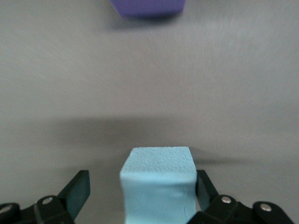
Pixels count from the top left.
Q: Tell me how far it is between point column 109, row 40 and the blue block at column 158, row 182. Report lengths in m. Leave out the unit.
A: 0.145
Q: Who's farther from the camera here, the blue block at column 158, row 182 or point column 2, row 108?
A: point column 2, row 108
Q: Estimate the camera's range to point column 171, row 75. Report lengths in m. Leave out the unit.
A: 0.187
Q: Point column 274, row 18 to point column 158, row 198, how far (m)? Leave out the unit.
A: 0.197
Q: depth from camera for point column 216, row 83
Report lengths in m. Leave out the unit.
A: 0.186
